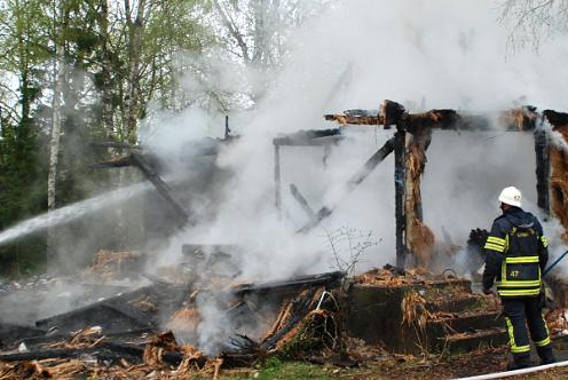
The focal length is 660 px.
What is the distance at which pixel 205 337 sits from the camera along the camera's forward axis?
8.46m

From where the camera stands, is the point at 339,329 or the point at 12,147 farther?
the point at 12,147

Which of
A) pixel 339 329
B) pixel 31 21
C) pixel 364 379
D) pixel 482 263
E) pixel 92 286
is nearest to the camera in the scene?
pixel 364 379

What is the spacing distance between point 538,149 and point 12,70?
1597cm

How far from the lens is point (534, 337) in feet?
20.4

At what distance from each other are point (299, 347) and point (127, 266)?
6.26 m

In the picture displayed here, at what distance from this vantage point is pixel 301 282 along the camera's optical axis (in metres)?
8.17

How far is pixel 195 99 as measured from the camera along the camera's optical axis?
845 inches

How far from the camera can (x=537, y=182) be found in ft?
33.3

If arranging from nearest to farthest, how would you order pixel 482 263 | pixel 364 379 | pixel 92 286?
pixel 364 379, pixel 482 263, pixel 92 286

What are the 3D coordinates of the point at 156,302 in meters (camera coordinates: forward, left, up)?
(9.62, 1.82, -1.61)

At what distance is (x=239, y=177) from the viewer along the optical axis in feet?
43.8

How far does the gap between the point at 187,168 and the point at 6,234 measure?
3.65 meters

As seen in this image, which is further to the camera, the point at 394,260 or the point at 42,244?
the point at 42,244

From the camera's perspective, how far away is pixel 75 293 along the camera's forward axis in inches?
462

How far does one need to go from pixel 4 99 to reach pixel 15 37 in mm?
6392

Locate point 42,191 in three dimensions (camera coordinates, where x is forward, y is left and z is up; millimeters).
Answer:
(20195, 7183, -39)

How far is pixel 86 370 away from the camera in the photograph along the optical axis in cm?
730

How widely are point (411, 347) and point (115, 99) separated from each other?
528 inches

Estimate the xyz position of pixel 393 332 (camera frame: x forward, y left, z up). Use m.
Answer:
(7.68, -1.28, -1.66)

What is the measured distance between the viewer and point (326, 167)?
42.6ft

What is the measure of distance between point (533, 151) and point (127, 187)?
375 inches

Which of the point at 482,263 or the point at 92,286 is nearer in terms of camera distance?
the point at 482,263
